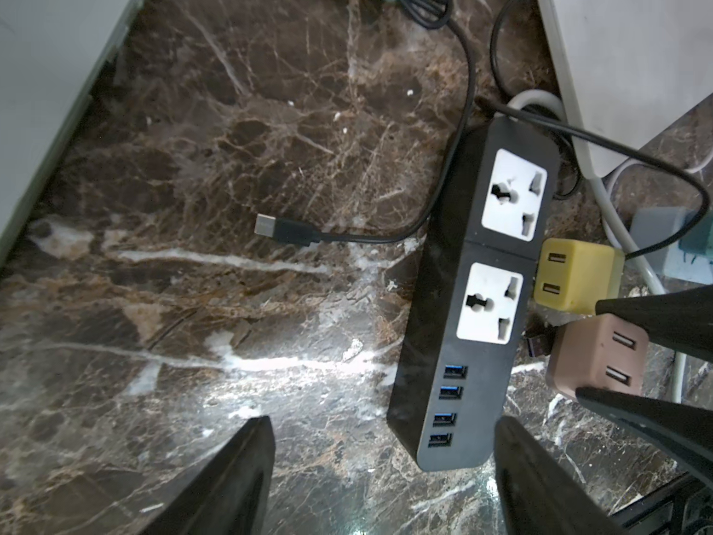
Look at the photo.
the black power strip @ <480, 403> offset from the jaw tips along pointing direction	4 centimeters
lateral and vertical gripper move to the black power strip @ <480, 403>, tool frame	right 5 centimeters, down 4 centimeters
